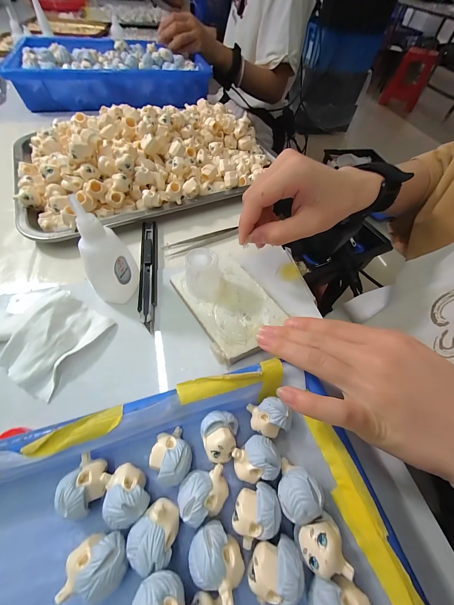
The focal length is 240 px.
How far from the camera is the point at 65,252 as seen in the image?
26.3 cm

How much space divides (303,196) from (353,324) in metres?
0.105

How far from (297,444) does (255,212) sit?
0.172m

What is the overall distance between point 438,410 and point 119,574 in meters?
0.179

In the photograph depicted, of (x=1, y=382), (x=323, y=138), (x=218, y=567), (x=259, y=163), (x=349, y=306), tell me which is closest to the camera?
(x=218, y=567)

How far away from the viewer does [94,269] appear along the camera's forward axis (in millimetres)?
188

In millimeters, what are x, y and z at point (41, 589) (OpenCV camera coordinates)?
(-94, 145, 131)

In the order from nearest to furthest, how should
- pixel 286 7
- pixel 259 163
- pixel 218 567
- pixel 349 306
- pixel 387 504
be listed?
pixel 218 567 < pixel 387 504 < pixel 259 163 < pixel 349 306 < pixel 286 7

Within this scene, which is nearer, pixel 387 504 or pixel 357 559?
pixel 357 559

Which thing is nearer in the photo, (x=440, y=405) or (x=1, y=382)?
(x=440, y=405)

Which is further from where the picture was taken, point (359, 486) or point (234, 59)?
point (234, 59)

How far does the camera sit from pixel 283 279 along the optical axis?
0.822 feet

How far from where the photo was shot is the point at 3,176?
0.473 metres

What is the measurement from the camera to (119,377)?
0.196 meters

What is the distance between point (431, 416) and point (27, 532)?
0.229 meters

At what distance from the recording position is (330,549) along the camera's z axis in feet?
0.397

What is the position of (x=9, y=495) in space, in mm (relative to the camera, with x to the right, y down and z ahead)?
(-128, 113, 150)

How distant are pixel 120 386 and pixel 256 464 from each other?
11.6 cm

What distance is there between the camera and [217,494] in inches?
5.47

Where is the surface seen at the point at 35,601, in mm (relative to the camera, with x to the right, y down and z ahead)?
(-95, 148, 128)

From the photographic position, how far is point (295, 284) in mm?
248

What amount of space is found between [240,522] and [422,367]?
13.2 centimetres

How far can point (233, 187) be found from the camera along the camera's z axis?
0.999 feet
